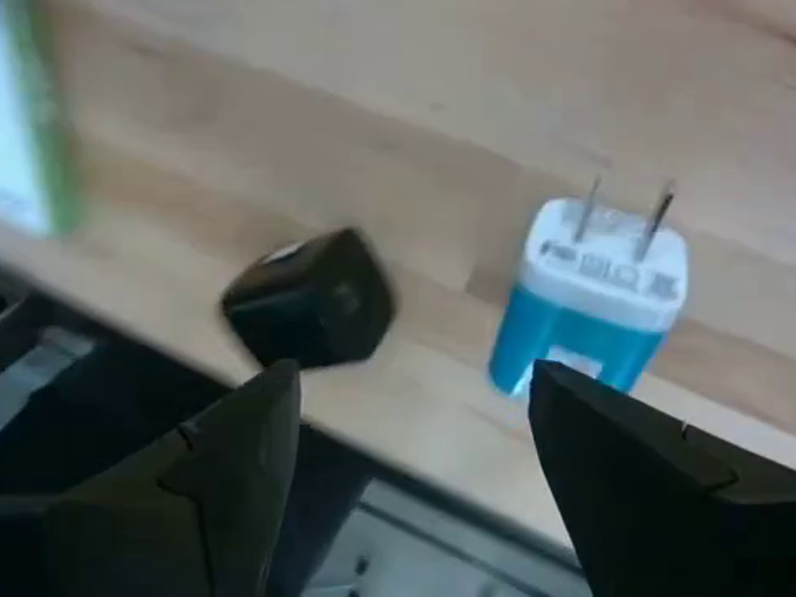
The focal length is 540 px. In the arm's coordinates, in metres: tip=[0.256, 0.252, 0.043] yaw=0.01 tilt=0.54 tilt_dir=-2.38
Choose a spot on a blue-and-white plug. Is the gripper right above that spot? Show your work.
Blue-and-white plug: pixel (592, 299)
Spot straight below the gripper: (492, 246)
Offset right in the image ≈ 0.026 m
Offset up in the image ≈ 0.012 m, ignoring height (the point only appears below the landing spot because of the viewpoint)
Image right, in the arm's axes = (cos(yaw), sin(yaw)) = (cos(0.01), sin(0.01)) = (1.000, 0.010)
Image up, in the arm's axes = (-sin(yaw), cos(yaw)) = (-0.010, 1.000)
Move = offset right · image right + offset up · image up = 0.026 · (1.000, 0.010) + 0.012 · (-0.010, 1.000) = (0.026, 0.012) m
New position = tip + move = (0.256, 0.252) + (0.026, 0.012) = (0.282, 0.264) m
Distance to move = √(0.026² + 0.012²) = 0.029 m
Lined up (within 0.02 m)? 0.029 ≥ 0.02, so no
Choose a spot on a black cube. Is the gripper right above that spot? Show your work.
Black cube: pixel (312, 299)
Spot straight below the gripper: (492, 246)
Offset right in the image ≈ -0.040 m
Offset up in the image ≈ -0.010 m
Image right, in the arm's axes = (cos(yaw), sin(yaw)) = (cos(0.01), sin(0.01)) = (1.000, 0.010)
Image up, in the arm's axes = (-sin(yaw), cos(yaw)) = (-0.010, 1.000)
Move = offset right · image right + offset up · image up = -0.040 · (1.000, 0.010) + (-0.010) · (-0.010, 1.000) = (-0.040, -0.010) m
New position = tip + move = (0.256, 0.252) + (-0.040, -0.010) = (0.216, 0.242) m
Distance to move = √((-0.040)² + (-0.010)²) = 0.041 m
Lined up (within 0.02 m)? 0.041 ≥ 0.02, so no
